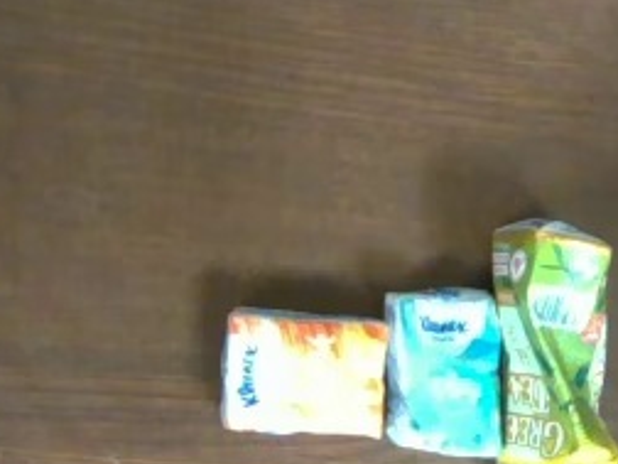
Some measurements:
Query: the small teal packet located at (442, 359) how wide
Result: Close to 5.1 cm.
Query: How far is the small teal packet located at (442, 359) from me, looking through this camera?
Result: The camera is 36.8 cm from the small teal packet located at (442, 359).
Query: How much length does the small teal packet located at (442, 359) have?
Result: Approximately 7.2 cm.
